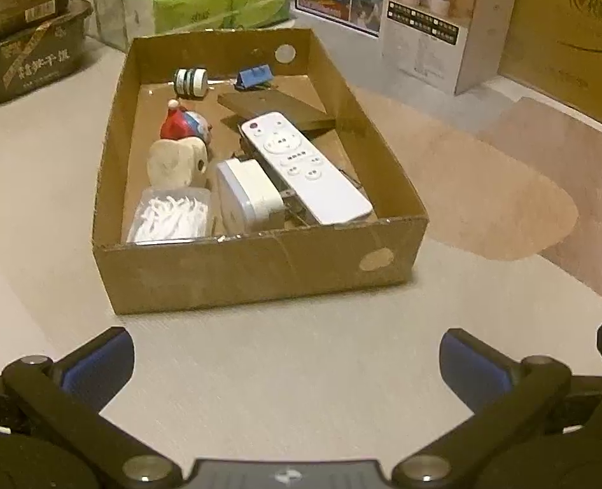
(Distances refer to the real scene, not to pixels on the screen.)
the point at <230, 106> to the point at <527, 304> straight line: 0.319 meters
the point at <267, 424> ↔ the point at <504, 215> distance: 0.279 meters
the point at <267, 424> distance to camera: 0.260 meters
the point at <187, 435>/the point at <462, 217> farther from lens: the point at <462, 217>
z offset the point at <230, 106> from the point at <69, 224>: 0.084 meters
